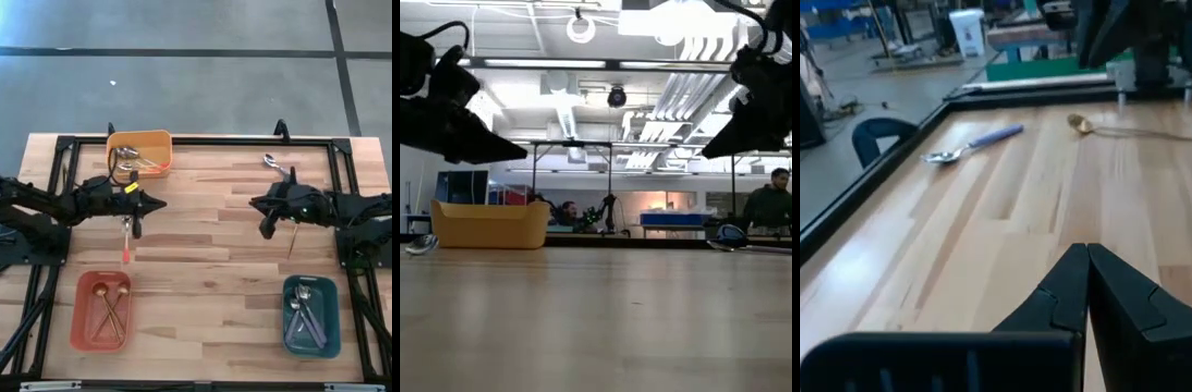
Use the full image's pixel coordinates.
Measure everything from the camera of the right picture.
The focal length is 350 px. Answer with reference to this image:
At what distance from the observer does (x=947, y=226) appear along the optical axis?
370 mm

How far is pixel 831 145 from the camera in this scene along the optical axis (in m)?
3.389

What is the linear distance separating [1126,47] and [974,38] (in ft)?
18.505

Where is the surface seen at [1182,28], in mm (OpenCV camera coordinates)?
(286, -259, 503)

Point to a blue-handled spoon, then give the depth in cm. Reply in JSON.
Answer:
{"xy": [974, 144], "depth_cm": 51.8}

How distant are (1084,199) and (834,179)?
271.3 centimetres

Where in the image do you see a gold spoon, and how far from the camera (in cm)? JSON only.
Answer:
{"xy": [1124, 130], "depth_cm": 48.0}

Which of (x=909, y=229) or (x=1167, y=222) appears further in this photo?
(x=909, y=229)

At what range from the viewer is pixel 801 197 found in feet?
8.588

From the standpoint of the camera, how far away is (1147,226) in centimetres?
30.2

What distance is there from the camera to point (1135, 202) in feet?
1.103

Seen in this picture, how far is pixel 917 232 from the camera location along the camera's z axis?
0.371 metres

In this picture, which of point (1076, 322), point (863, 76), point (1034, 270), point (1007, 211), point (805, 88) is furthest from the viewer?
point (863, 76)

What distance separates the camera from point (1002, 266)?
30.2 centimetres

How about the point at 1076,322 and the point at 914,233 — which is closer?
the point at 1076,322

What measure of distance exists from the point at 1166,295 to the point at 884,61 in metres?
5.979

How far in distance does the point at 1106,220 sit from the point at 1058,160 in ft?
0.460

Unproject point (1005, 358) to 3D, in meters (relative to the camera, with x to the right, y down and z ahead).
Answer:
(0.001, 0.016, 0.035)

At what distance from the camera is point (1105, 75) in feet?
2.212
